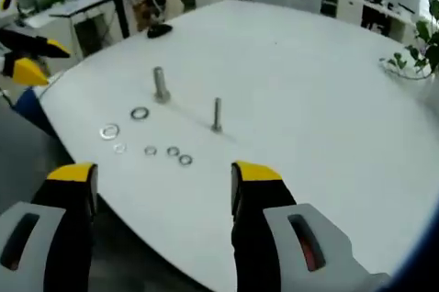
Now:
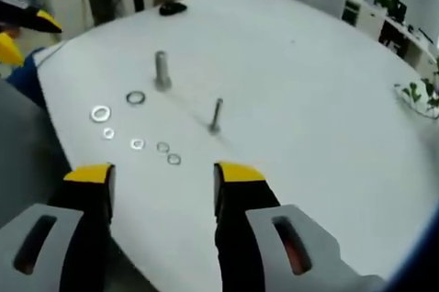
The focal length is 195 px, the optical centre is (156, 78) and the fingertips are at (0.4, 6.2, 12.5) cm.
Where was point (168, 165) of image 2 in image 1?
[181, 167]
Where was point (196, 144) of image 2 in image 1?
[204, 144]
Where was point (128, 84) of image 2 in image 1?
[130, 101]
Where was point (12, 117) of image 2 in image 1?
[24, 145]
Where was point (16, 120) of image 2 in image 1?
[28, 149]
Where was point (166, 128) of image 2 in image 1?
[173, 134]
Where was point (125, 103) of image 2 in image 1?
[130, 119]
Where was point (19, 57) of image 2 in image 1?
[42, 78]
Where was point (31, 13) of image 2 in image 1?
[41, 41]
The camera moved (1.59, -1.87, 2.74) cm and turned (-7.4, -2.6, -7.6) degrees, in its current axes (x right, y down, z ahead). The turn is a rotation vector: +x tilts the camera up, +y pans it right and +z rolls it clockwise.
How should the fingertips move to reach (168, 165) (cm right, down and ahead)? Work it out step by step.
Same point in image 1: (181, 167)
Lens distortion: small
With the camera's turn undone = (181, 167) rotated by (7.4, 2.6, 7.6) degrees = (179, 141)
Shift in y = 141 − 165 = -24 px
Pixels from centre = 141 − 78 = 63 px
Depth = (focal length × move down − pixels from centre × move ahead) ÷ shift = (195 × (-1.87) − 63 × 2.74) ÷ (-24) = (-364.65 − 172.62) ÷ (-24) = -537.27 ÷ (-24) = 22.4 cm
Right of the camera ≈ 1.5 cm
Down from the camera ≈ 10.7 cm
Offset = (right, down, depth) − fingertips = (1.5, 10.7, 22.4) − (0.4, 6.2, 12.5) = (1.1, 4.5, 9.9) cm
Between the fingers? no
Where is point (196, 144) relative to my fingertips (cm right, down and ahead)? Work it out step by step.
Same point in image 1: (204, 144)
Lens distortion: small
With the camera's turn undone = (204, 144) rotated by (7.4, 2.6, 7.6) degrees = (204, 124)
Shift in y = 124 − 144 = -20 px
Pixels from centre = 124 − 78 = 46 px
Depth = (focal length × move down − pixels from centre × move ahead) ÷ shift = (195 × (-1.87) − 46 × 2.74) ÷ (-20) = (-364.65 − 126.04) ÷ (-20) = -490.69 ÷ (-20) = 24.5 cm
Right of the camera ≈ 5.4 cm
Down from the camera ≈ 8.8 cm
Offset = (right, down, depth) − fingertips = (5.4, 8.8, 24.5) − (0.4, 6.2, 12.5) = (5.0, 2.6, 12.0) cm
Between the fingers? no
